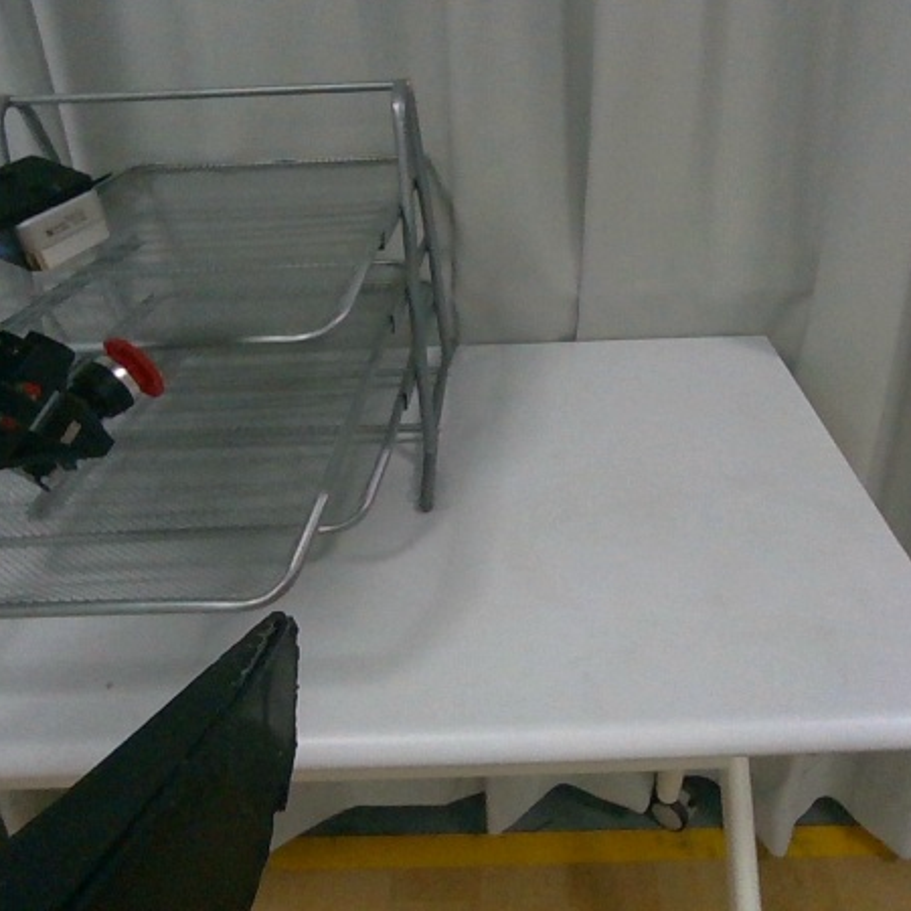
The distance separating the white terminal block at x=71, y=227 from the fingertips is 33.4 centimetres.
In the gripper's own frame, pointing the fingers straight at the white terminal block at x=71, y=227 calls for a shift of 20.4 centimetres left and 2.5 centimetres down.
